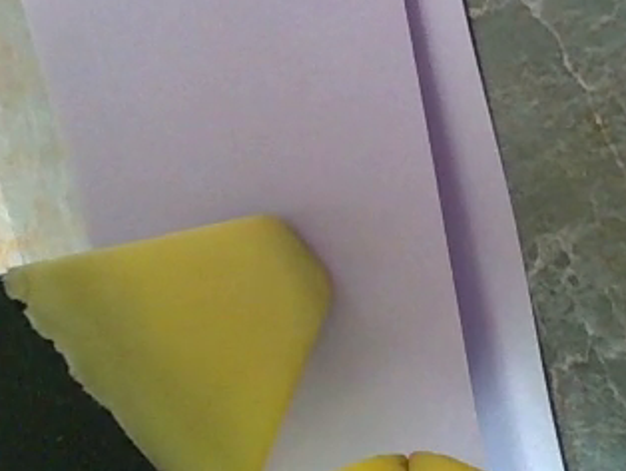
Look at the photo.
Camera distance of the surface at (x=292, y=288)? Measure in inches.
I'd estimate 4.2 inches.

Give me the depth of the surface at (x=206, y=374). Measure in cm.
Looks like 8.9 centimeters.

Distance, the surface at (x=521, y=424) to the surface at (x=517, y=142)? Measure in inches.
About 1.6 inches apart.

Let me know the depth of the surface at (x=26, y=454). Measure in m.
Roughly 0.080 meters from the viewpoint.

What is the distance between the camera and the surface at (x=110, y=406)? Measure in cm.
About 8.2 centimeters.

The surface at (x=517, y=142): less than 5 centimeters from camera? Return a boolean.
False

